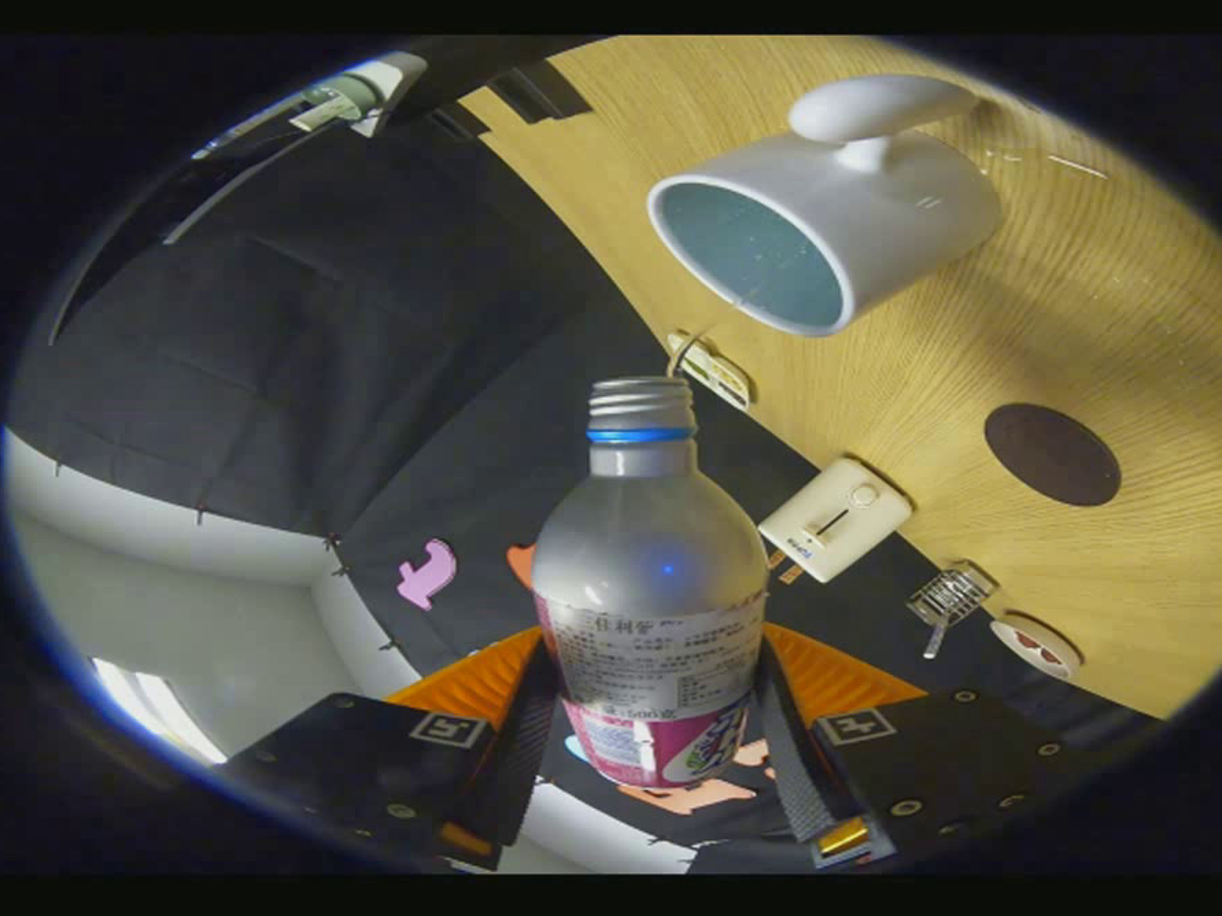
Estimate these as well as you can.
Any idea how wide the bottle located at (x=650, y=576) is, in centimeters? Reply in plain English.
Maybe 5.9 cm.
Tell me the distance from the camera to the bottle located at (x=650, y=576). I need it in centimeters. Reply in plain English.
9.6 cm.
